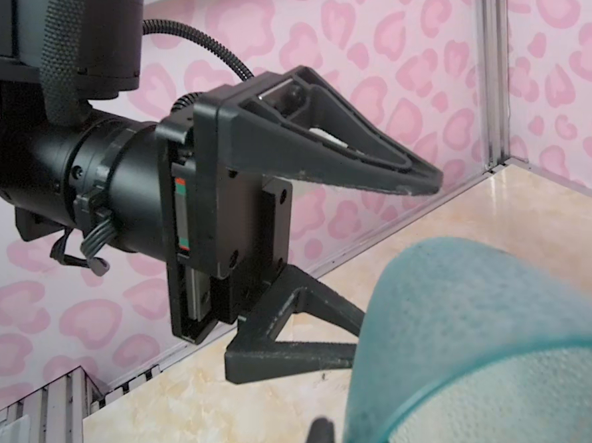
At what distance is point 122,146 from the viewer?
201 mm

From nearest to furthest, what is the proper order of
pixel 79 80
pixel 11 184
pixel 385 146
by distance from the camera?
pixel 385 146, pixel 79 80, pixel 11 184

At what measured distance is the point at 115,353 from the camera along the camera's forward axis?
654 millimetres

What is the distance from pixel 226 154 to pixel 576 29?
1.994 feet

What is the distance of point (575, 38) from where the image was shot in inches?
21.97

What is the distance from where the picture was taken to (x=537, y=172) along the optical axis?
2.267ft

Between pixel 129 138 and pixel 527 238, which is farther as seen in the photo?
pixel 527 238

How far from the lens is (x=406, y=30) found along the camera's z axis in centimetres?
62.9

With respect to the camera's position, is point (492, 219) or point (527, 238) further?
point (492, 219)

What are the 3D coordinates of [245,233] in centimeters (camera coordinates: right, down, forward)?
(-2.1, 0.4, 20.3)

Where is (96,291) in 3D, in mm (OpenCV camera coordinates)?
(-250, 81, 607)

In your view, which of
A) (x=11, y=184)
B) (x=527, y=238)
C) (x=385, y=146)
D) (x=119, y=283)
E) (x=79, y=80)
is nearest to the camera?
(x=385, y=146)

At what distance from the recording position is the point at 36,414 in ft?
1.950

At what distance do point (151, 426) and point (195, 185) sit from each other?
447 millimetres

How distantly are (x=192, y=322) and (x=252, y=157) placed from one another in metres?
0.095

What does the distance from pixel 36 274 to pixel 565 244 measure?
652 millimetres

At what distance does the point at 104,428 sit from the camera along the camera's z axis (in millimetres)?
549

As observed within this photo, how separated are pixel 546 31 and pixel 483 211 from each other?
0.260 m

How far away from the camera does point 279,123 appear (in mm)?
155

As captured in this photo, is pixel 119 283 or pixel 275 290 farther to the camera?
pixel 119 283

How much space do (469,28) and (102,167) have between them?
64.7 centimetres

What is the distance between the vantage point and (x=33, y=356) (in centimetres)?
60.9

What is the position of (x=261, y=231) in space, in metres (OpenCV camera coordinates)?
(-0.015, 0.004, 0.223)
